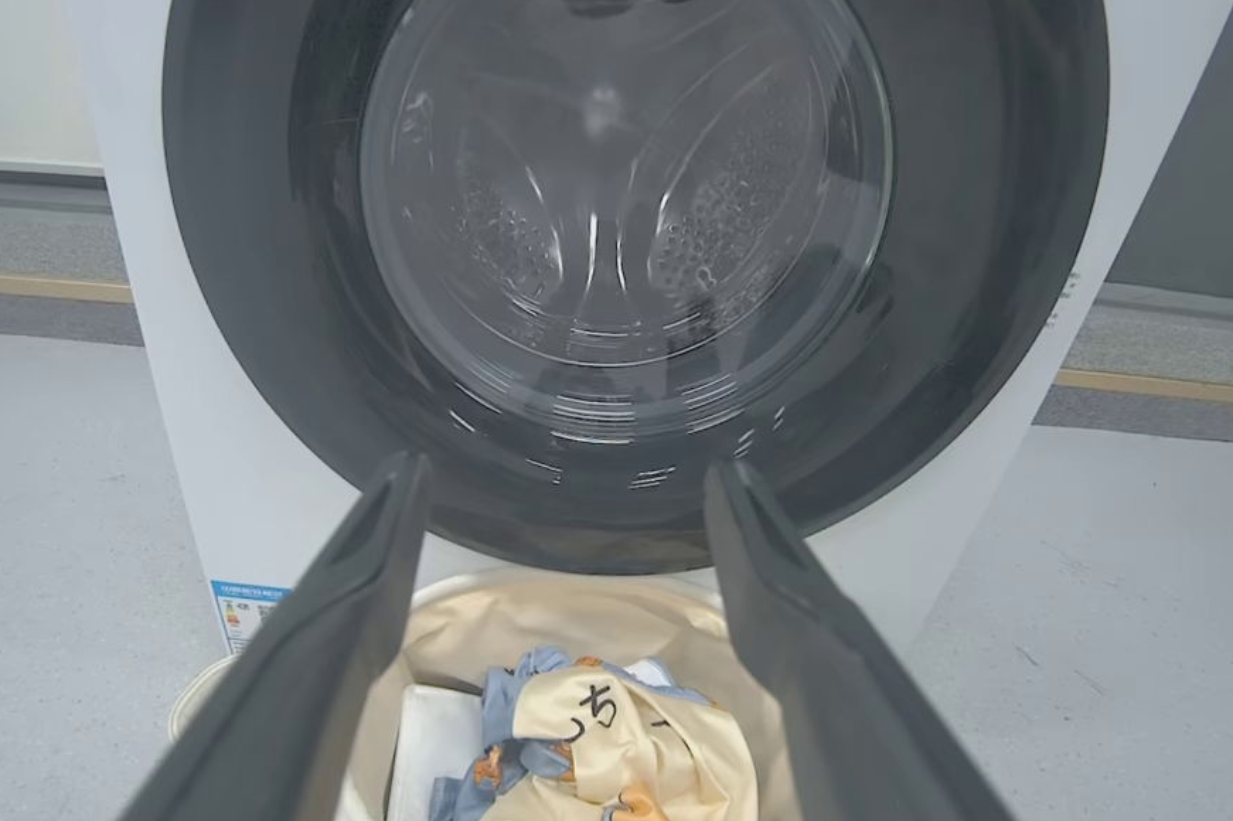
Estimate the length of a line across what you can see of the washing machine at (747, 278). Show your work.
Physical span ≈ 59.4 cm
Endpoints: (130, 278), (1103, 278)
Apparent span = 1103 − 130 = 973 px
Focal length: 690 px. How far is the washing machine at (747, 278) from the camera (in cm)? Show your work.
Distance = focal length × physical span ÷ apparent span = 690 × 59.4 ÷ 973 = 42.1 cm
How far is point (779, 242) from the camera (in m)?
0.419
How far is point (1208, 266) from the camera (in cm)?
138.2
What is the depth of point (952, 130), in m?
0.348
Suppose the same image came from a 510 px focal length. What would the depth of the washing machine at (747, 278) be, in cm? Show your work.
Distance = focal length × physical span ÷ apparent span = 510 × 59.4 ÷ 973 = 31.1 cm
